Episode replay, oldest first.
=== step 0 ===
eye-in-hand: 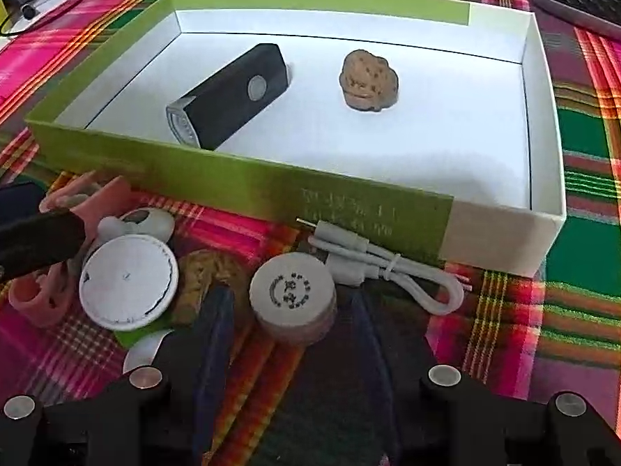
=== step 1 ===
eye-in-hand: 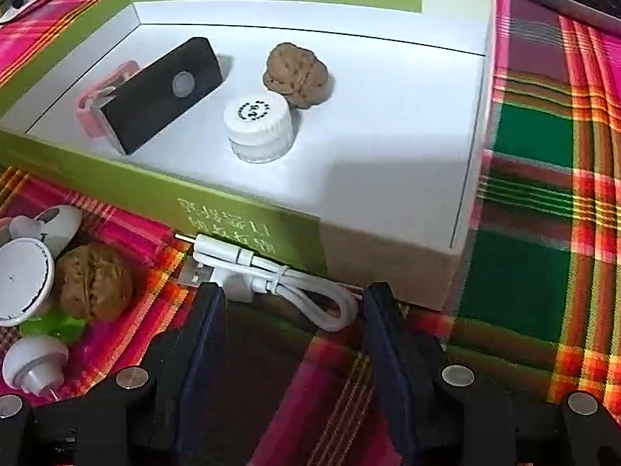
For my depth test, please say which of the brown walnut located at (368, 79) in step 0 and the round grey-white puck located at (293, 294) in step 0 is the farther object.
the brown walnut

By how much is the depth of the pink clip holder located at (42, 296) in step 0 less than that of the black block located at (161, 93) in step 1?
5.1 cm

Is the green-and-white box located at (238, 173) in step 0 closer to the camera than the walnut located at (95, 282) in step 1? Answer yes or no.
no

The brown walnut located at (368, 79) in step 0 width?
2.8 cm

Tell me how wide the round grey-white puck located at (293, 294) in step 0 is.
2.6 cm

